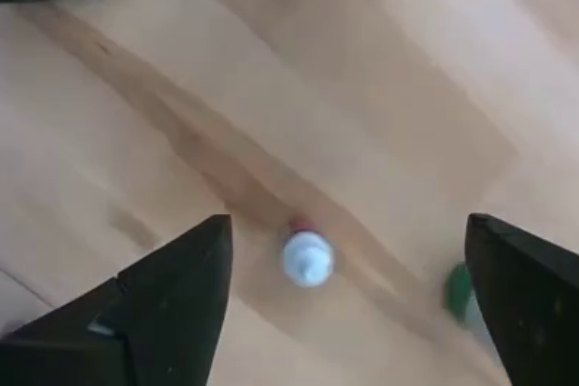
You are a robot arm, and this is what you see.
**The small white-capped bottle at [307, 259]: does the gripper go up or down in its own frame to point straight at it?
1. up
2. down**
2

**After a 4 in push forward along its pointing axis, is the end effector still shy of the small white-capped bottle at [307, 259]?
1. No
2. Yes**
1

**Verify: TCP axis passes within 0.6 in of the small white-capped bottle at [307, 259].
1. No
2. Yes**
1

